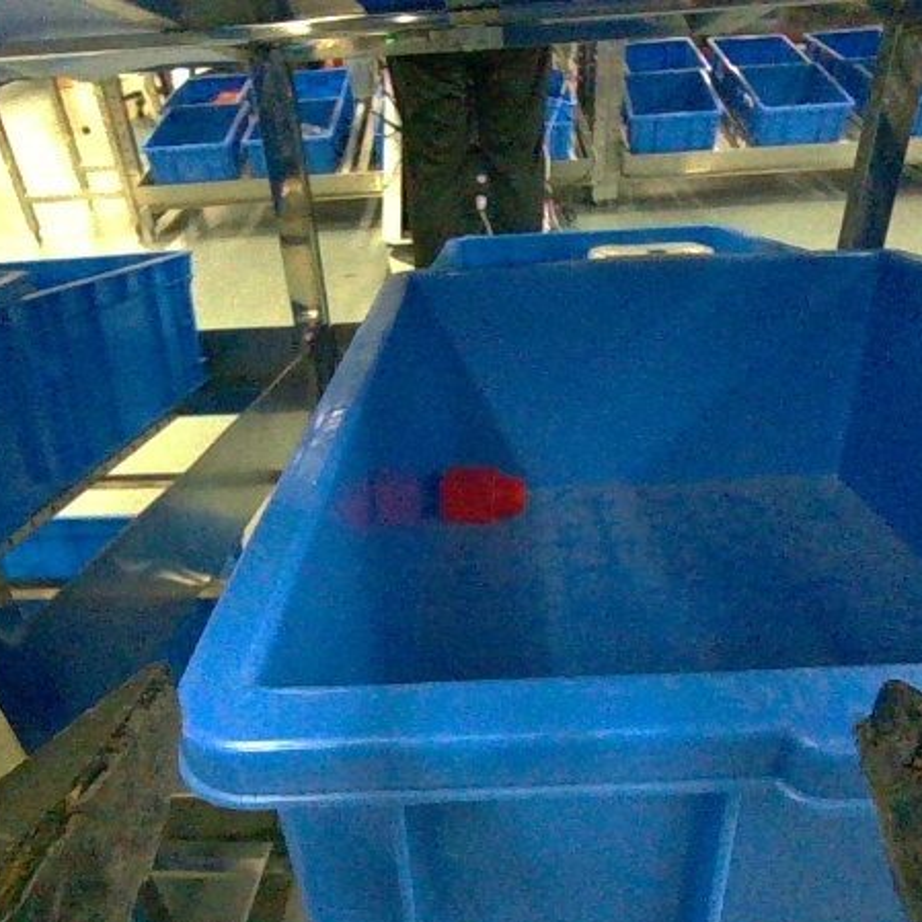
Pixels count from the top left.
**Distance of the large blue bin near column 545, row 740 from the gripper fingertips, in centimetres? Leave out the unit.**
6.0

